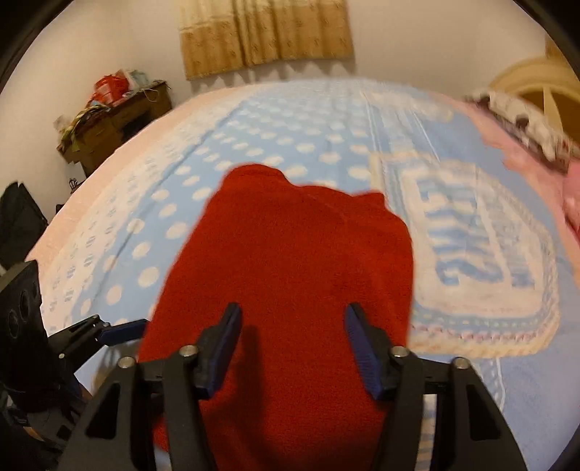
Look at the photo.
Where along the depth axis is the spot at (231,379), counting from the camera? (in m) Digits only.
0.107
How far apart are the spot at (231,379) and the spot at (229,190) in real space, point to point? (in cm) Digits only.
17.5
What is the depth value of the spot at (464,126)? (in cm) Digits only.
40.2
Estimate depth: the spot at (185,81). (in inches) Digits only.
61.7
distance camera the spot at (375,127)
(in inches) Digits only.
14.9
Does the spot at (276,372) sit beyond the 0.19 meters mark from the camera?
No
